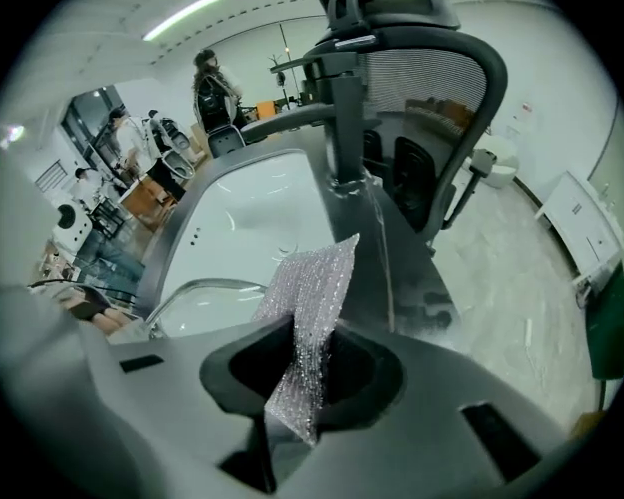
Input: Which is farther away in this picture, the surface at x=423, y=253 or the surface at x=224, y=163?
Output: The surface at x=224, y=163.
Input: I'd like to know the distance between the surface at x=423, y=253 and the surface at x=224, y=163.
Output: 58.1 centimetres.
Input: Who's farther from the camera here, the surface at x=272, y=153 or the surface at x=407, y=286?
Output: The surface at x=272, y=153.
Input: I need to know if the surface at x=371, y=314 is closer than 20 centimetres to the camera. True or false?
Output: True.
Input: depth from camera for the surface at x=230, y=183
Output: 38.2 centimetres.
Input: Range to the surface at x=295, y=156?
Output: 37.0 centimetres.
